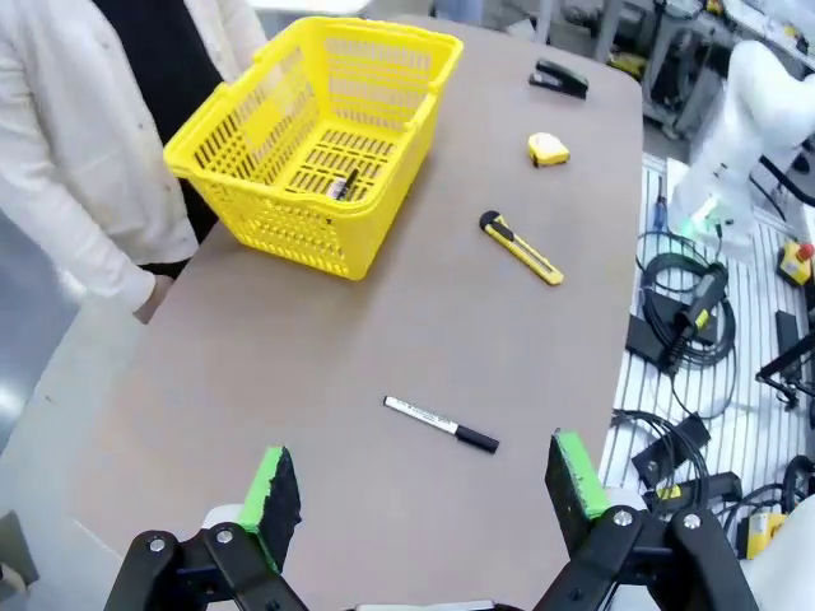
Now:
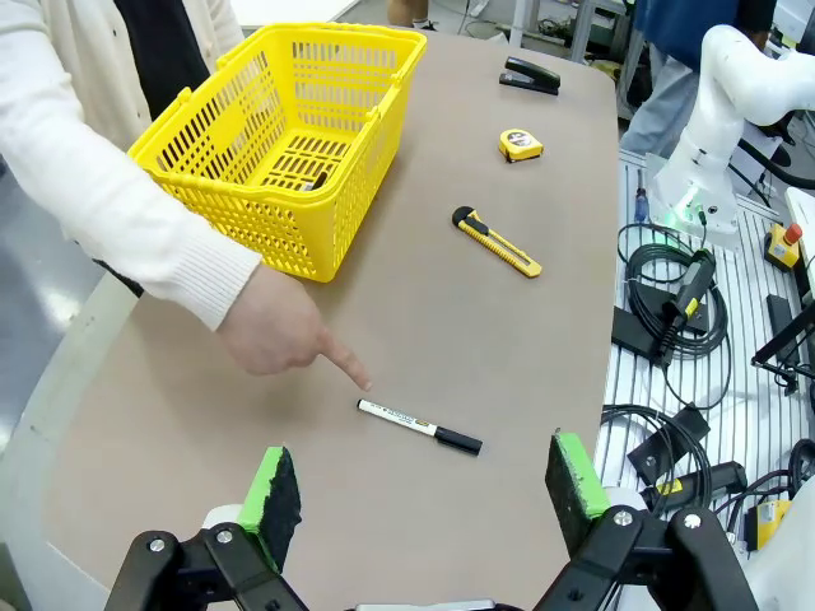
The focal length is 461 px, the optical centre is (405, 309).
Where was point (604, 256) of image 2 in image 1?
[622, 267]
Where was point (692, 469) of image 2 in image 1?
[691, 476]
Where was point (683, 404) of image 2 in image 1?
[687, 412]
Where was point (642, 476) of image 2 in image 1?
[644, 480]
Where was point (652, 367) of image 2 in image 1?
[660, 374]
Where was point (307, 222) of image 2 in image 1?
[346, 229]
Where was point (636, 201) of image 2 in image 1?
[655, 208]
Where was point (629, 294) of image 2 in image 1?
[644, 302]
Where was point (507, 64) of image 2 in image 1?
[537, 66]
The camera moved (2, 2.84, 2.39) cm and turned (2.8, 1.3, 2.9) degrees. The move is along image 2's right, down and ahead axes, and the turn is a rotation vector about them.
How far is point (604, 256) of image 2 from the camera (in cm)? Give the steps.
In image 1: (622, 267)
Lens distortion: too large to triangulate
Estimated depth ≈ 59.9 cm
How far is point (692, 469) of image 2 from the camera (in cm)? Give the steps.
In image 1: (691, 476)
Lens distortion: too large to triangulate
Estimated depth ≈ 56.6 cm
